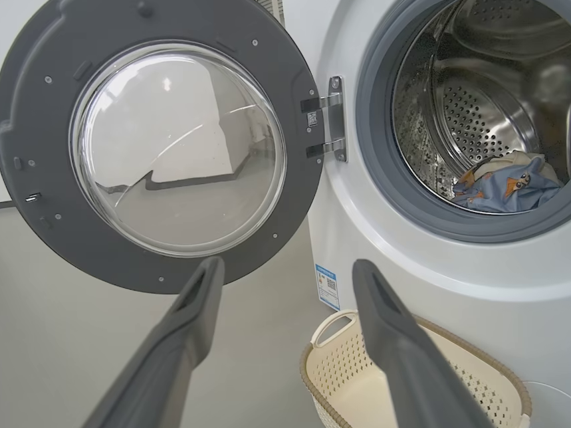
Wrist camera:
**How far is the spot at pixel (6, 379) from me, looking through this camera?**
0.673 m

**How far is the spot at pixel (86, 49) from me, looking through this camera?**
0.353 m

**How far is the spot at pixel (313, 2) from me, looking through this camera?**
0.433 m

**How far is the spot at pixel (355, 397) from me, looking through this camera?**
0.562 m

